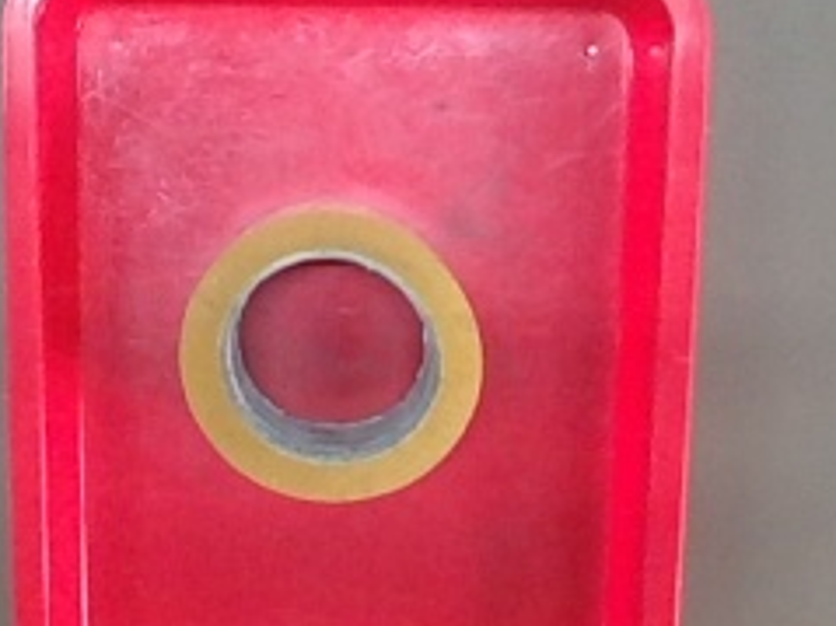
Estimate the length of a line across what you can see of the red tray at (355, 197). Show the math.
Physical size ≈ 26.2 cm
Edges: (12, 354), (687, 362)
Apparent size = sqrt((687 - 12)^2 + (362 - 354)^2) = 675 px
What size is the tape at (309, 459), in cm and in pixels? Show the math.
Physical size ≈ 11.2 cm
Edges: (180, 354), (480, 354)
Apparent size = 480 - 180 = 300 px
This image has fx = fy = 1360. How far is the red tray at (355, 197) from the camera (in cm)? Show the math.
Distance from the camera = focal length * physical size / apparent size = 1360 * 26.2 / 675 = 52.8 cm
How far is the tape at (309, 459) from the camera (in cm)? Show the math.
Distance from the camera = focal length * physical size / apparent size = 1360 * 11.2 / 300 = 50.8 cm
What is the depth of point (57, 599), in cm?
55.3
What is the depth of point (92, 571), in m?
0.570
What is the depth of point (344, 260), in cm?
54.4
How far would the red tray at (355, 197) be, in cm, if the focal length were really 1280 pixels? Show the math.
Distance from the camera = focal length * physical size / apparent size = 1280 * 26.2 / 675 = 49.7 cm
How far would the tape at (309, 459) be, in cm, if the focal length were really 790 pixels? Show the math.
Distance from the camera = focal length * physical size / apparent size = 790 * 11.2 / 300 = 29.5 cm
